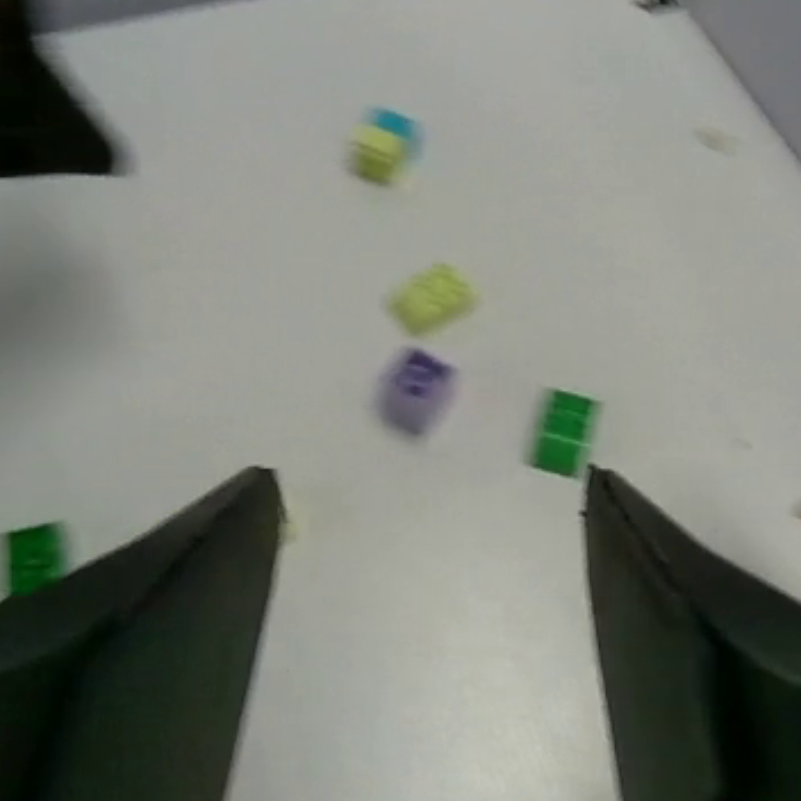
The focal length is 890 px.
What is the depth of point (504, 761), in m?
0.47
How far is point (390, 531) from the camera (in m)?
0.53
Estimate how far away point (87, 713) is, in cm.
7.6
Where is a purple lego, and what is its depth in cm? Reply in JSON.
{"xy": [419, 383], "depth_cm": 53.1}
